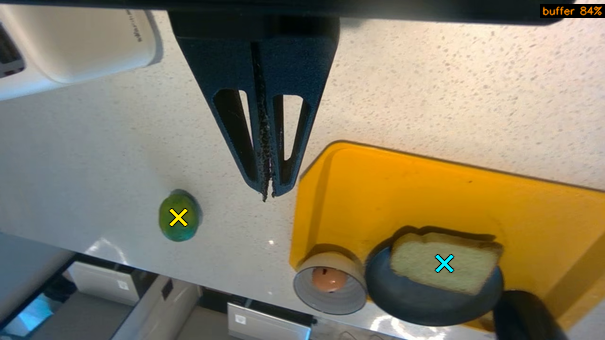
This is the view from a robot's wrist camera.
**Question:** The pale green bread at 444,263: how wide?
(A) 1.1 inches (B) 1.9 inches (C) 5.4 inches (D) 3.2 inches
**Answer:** C

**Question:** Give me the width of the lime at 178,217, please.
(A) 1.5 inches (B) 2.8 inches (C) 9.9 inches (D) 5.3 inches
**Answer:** B

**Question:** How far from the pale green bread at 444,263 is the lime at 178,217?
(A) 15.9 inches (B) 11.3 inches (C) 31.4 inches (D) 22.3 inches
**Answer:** A

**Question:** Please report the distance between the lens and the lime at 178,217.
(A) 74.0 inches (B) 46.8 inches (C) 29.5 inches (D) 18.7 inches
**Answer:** D

